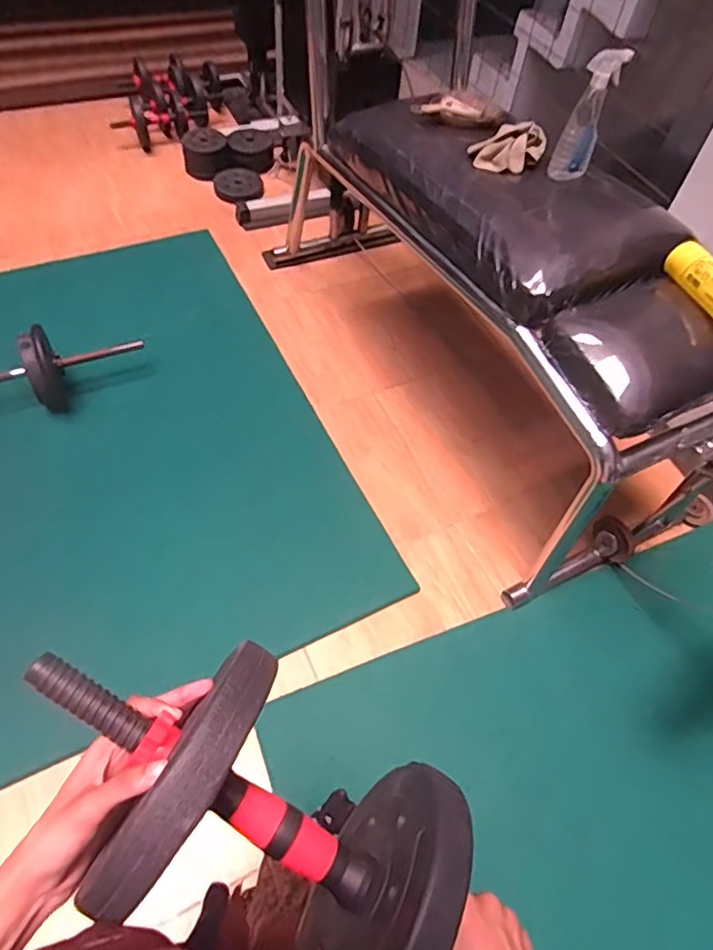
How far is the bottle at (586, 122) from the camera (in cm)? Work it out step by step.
Endpoints: (615, 49), (560, 182)
Real span: about 28.9 cm
Apparent span = sqrt((615 - 560)^2 + (182 - 49)^2) = 144 px
Focal length: about 570 px
Distance from the camera = focal length * real span / apparent span = 570 * 28.9 / 144 = 114.4 cm
